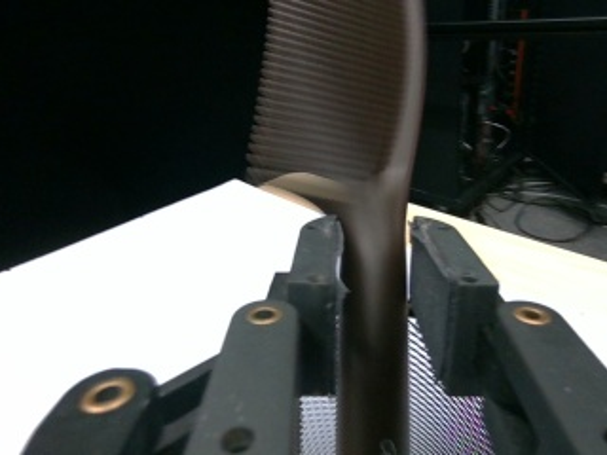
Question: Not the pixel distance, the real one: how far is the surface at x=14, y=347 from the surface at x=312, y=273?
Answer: Approximately 12 inches.

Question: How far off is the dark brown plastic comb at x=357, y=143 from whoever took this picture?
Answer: Depth: 4 inches.

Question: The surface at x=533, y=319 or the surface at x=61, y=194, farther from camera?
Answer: The surface at x=61, y=194.

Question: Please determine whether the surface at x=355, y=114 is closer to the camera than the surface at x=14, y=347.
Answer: Yes.

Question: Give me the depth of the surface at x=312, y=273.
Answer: The depth is 3 inches.

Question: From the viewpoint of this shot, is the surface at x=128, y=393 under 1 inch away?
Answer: No.

